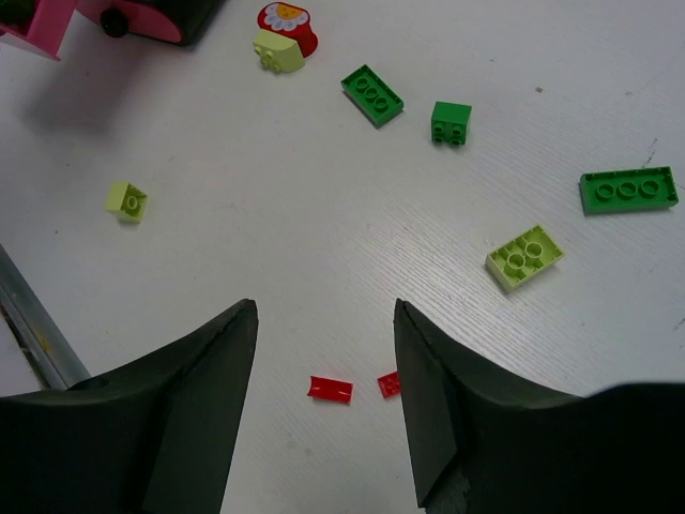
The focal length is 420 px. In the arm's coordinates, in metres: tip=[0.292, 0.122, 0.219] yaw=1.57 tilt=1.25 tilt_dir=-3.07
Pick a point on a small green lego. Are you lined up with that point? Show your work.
Small green lego: pixel (527, 256)
Where the gripper would land if lowered vertically: (385, 371)
Gap right in the image ≈ 0.115 m
Gap up in the image ≈ 0.081 m
Image right, in the arm's axes = (cos(yaw), sin(yaw)) = (cos(1.57), sin(1.57)) = (0.001, 1.000)
Image up, in the arm's axes = (-sin(yaw), cos(yaw)) = (-1.000, 0.001)
Move = gap right · image right + gap up · image up = 0.115 · (0.001, 1.000) + 0.081 · (-1.000, 0.001) = (-0.081, 0.115) m
New position = tip + move = (0.292, 0.122) + (-0.081, 0.115) = (0.211, 0.237) m
Distance to move = √((-0.081)² + 0.115²) = 0.141 m
Lined up (within 0.02 m)? 0.141 ≥ 0.02, so no
